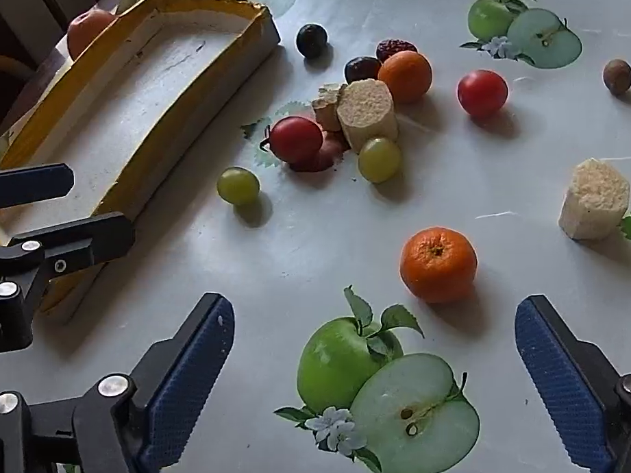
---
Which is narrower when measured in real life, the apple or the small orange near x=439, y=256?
The small orange
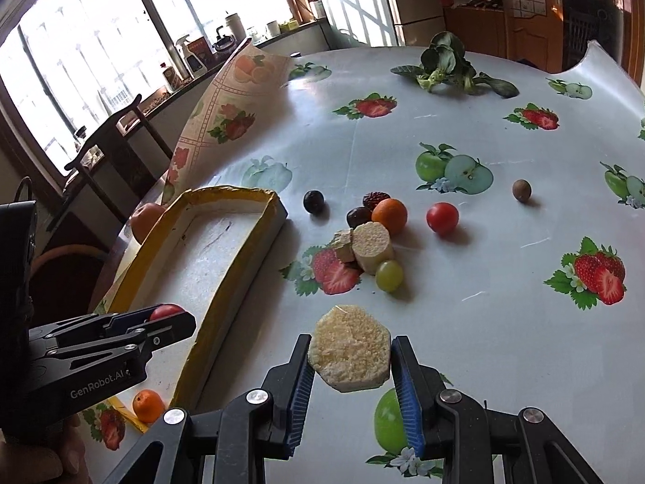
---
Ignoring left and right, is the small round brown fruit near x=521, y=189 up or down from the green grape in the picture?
Up
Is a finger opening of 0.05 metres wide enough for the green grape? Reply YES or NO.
YES
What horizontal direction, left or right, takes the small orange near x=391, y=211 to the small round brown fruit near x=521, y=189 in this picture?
Right
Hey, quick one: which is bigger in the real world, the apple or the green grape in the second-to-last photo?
The apple
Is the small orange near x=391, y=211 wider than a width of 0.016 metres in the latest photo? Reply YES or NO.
YES
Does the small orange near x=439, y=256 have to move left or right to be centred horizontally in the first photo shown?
Left
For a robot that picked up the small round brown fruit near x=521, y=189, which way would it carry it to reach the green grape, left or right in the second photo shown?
Left
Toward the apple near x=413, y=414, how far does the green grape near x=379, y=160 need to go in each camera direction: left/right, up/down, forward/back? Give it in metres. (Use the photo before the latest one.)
Right 0.014 metres; down 0.116 metres; back 0.069 metres
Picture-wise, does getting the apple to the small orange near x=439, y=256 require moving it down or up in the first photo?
Up
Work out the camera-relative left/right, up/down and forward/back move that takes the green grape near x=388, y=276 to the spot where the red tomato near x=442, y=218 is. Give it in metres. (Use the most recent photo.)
Right 0.052 metres; up 0.052 metres; forward 0.016 metres
